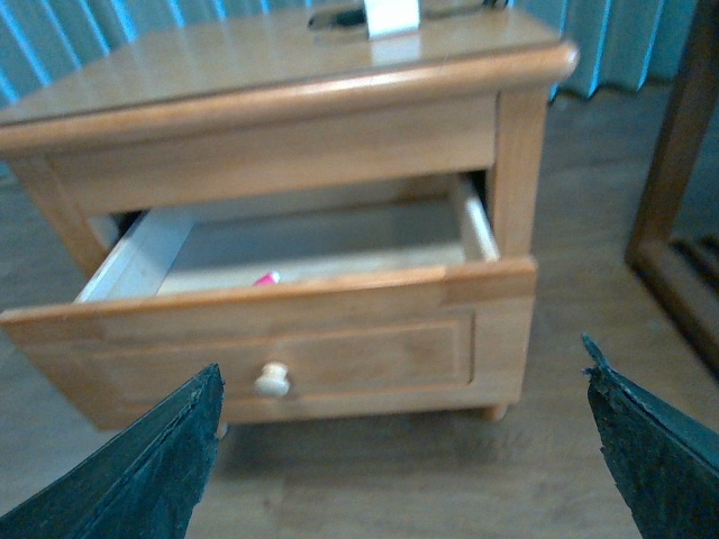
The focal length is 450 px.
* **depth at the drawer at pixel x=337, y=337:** 31.8 centimeters
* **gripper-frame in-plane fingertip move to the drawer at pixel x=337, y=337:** left 2.5 centimeters / down 12.8 centimeters
